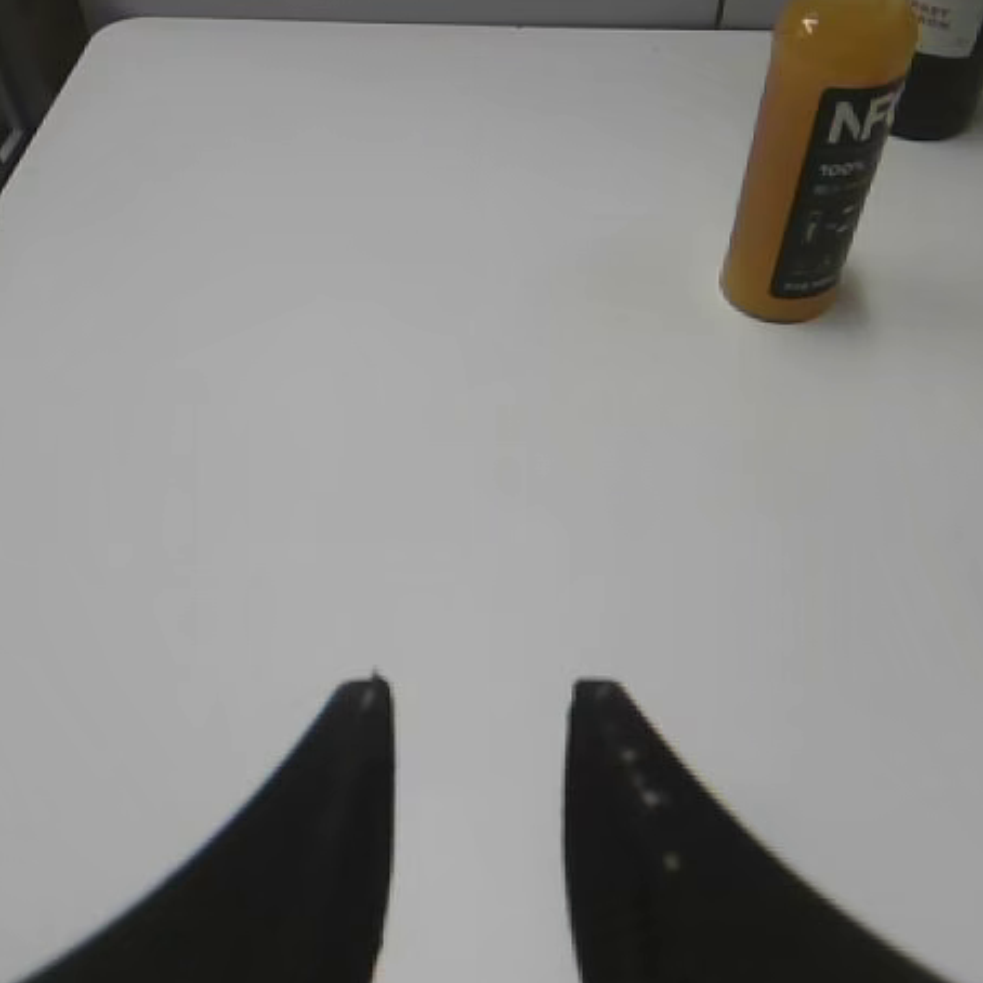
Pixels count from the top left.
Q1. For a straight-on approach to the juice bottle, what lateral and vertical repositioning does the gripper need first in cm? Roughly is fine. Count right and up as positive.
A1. (14, 4)

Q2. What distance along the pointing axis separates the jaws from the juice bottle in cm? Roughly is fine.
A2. 36

